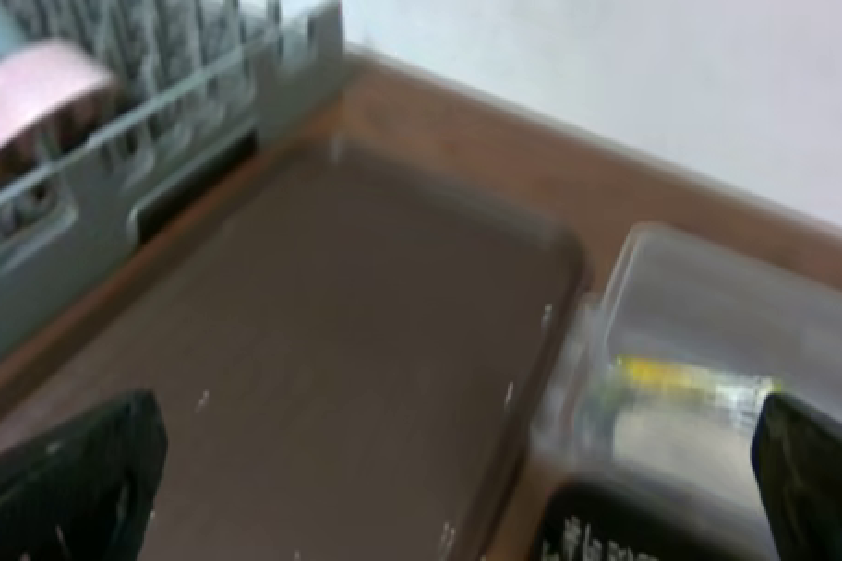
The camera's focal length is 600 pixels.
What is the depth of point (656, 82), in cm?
59.0
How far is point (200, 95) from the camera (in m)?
0.476
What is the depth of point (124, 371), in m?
0.388
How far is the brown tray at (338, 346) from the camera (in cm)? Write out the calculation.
Real span ≈ 28.9 cm
Edges: (130, 306), (519, 456)
Span in pixels = √((519 - 130)² + (456 - 306)²) = 417 px
Depth = focal length · real span / span in pixels = 600 · 28.9 / 417 = 41.6 cm
